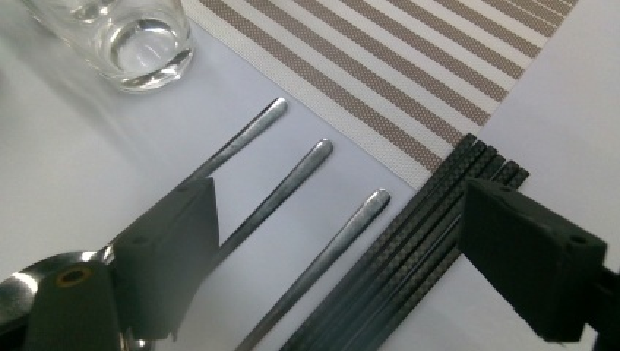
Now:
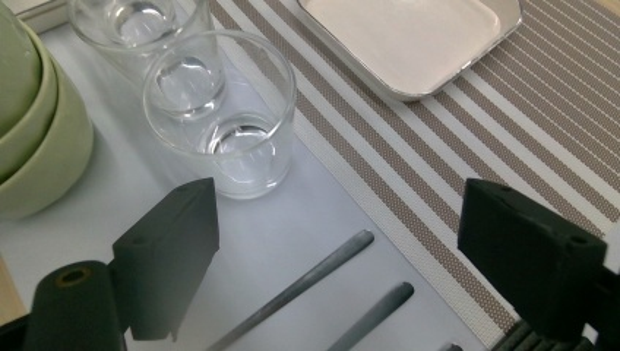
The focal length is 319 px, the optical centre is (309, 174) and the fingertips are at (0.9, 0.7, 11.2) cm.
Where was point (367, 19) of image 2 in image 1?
out of view
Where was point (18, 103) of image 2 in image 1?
out of view
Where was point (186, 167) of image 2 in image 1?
[82, 71]
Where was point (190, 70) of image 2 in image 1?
out of view
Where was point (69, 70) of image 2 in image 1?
out of view
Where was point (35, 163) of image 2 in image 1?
out of view
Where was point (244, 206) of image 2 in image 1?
[148, 101]
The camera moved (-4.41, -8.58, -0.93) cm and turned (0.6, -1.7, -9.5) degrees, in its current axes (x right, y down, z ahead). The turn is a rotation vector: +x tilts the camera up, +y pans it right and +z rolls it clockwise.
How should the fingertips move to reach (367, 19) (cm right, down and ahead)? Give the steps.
In image 1: out of view, so can't triangulate
Estimated depth ≈ 27.7 cm
Right of the camera = (x - centre x) * depth / focal length = (367 - 309) * 27.7 / 319 = 5.0 cm
Down from the camera = (y - centre y) * depth / focal length = (19 - 174) * 27.7 / 319 = -13.5 cm
From the fingertips = (right, down, depth) - fingertips = (5.0, -13.5, 27.7) - (0.9, 0.7, 11.2) = (4.1, -14.2, 16.5) cm
Between the fingers? no
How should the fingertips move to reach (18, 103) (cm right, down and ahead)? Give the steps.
In image 1: out of view, so can't triangulate
Estimated depth ≈ 14.7 cm
Right of the camera ≈ -13.6 cm
Down from the camera ≈ -3.3 cm
From the fingertips = (right, down, depth) - fingertips = (-13.6, -3.3, 14.7) - (0.9, 0.7, 11.2) = (-14.5, -4.0, 3.5) cm
Between the fingers? no
